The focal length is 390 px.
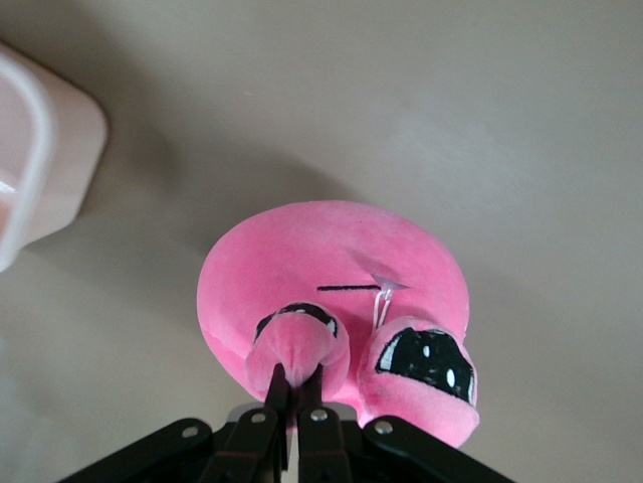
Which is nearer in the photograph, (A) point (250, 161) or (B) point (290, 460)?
(B) point (290, 460)

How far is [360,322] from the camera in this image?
7.70 inches

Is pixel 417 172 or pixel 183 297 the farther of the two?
pixel 183 297

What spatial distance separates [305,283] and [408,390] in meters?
0.077

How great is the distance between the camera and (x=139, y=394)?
23.98 inches

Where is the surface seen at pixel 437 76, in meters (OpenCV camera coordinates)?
(0.133, -0.195, 0.454)

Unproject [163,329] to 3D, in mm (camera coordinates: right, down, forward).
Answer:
(-238, 128, 574)

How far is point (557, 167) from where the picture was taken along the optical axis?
470 mm

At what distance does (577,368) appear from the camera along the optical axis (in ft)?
1.768

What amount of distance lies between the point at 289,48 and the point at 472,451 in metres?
0.624

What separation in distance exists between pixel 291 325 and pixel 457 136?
1.277 feet

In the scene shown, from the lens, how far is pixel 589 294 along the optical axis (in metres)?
0.509

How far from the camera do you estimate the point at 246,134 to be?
489 millimetres

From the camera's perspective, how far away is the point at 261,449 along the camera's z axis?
101 mm

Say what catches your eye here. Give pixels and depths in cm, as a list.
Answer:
- toy (332,262): 22.0 cm

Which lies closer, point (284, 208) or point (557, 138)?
point (284, 208)

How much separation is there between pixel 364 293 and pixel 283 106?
34.1cm

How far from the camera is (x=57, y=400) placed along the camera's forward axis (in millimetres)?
625
